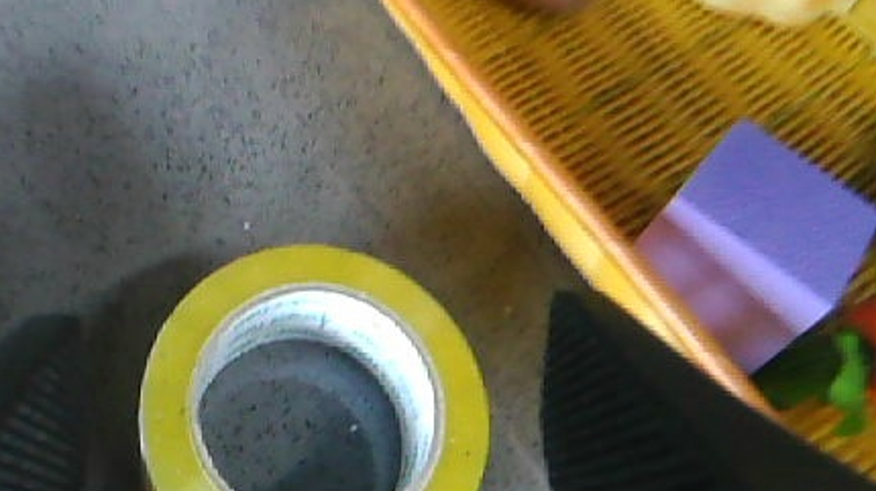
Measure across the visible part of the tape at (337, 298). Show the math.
Real size: about 11.0 cm
Edge pixels: (141, 429), (487, 429)
Apparent size = 487 - 141 = 346 px
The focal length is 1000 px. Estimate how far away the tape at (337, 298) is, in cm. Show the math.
Distance from the camera = focal length * real size / apparent size = 1000 * 11.0 / 346 = 31.8 cm
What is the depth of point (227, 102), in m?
0.43
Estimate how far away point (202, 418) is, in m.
0.36
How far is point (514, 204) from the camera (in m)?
0.42
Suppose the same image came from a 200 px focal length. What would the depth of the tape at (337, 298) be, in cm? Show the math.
Distance from the camera = focal length * real size / apparent size = 200 * 11.0 / 346 = 6.4 cm
